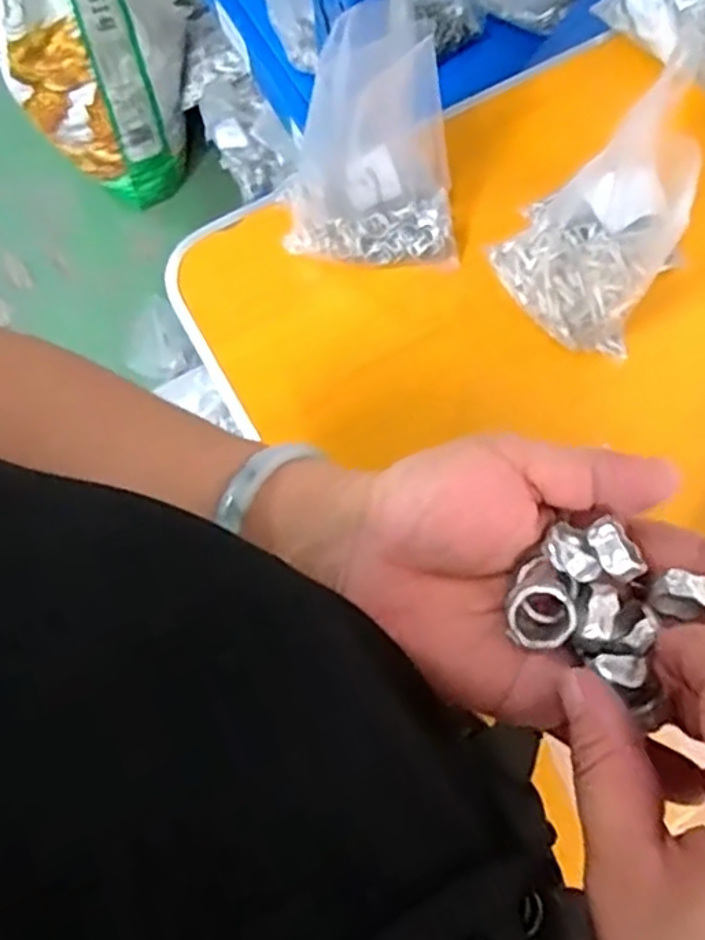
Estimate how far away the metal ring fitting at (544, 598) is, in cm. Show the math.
Edges: (539, 556), (540, 653)
Physical size ≈ 2.9 cm
Size in pixels = √((540 − 539)² + (653 − 556)²) = 97 px
Focal length ≈ 800 px
Distance = focal length × physical size ÷ size in pixels = 800 × 2.9 ÷ 97 = 23.9 cm
